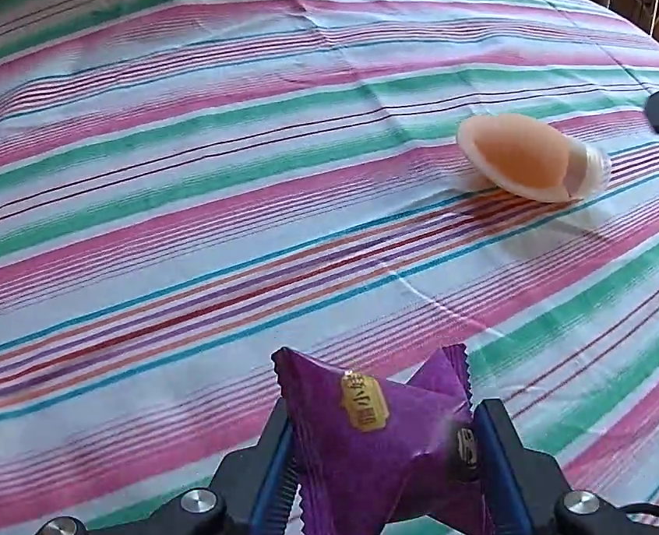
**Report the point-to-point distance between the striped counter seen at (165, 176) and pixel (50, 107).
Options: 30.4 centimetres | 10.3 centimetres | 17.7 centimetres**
10.3 centimetres

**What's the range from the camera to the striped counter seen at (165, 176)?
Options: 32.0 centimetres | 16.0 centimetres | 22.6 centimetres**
22.6 centimetres

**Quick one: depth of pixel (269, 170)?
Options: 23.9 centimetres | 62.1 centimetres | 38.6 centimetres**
23.9 centimetres

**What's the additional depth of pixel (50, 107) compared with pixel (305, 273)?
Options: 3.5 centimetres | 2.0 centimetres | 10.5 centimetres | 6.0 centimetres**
3.5 centimetres

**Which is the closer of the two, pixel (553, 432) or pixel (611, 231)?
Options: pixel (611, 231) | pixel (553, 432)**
pixel (553, 432)

